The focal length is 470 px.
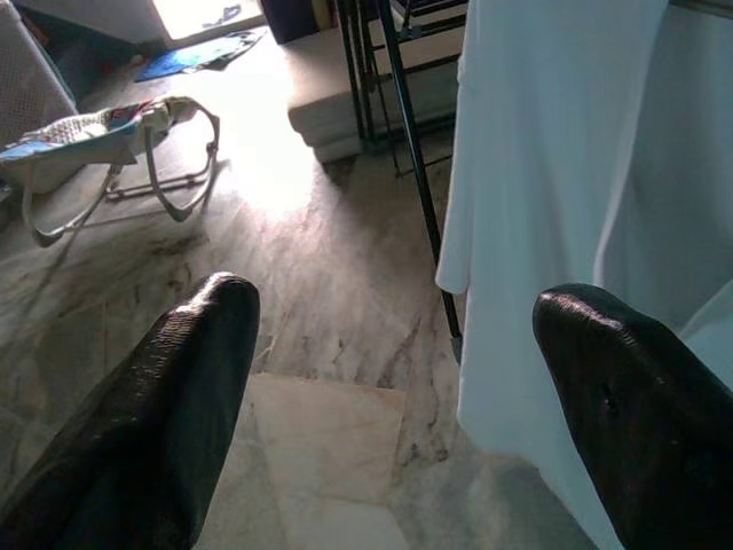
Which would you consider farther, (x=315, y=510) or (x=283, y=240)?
(x=283, y=240)

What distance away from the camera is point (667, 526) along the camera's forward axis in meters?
0.06

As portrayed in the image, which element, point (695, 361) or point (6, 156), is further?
point (6, 156)

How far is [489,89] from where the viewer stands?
32.0 centimetres

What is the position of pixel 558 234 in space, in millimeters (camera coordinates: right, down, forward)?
(134, -29, 332)

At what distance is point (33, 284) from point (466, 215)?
1.37m

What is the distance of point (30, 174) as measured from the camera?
4.095 ft

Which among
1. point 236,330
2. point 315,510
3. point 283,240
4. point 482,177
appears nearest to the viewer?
point 236,330

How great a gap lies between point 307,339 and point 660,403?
0.93 meters

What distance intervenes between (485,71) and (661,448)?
305mm

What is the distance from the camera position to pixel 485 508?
0.70m

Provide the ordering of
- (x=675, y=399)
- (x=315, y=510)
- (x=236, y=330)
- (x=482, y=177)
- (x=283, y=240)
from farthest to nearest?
(x=283, y=240)
(x=315, y=510)
(x=482, y=177)
(x=236, y=330)
(x=675, y=399)

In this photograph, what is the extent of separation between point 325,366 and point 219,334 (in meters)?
0.86

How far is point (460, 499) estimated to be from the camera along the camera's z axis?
716 mm

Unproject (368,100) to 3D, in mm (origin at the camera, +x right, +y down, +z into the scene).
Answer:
(-10, -469, 1244)

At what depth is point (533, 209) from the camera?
340mm

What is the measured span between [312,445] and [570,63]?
73.1cm

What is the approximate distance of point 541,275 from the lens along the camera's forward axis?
0.36m

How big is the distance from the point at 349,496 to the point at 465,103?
64.6 centimetres

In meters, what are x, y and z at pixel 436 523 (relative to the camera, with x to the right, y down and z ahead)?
(0.099, 0.376, 0.701)

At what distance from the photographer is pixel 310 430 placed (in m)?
0.84

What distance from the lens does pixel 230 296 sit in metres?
0.09

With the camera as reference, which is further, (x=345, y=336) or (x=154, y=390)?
(x=345, y=336)
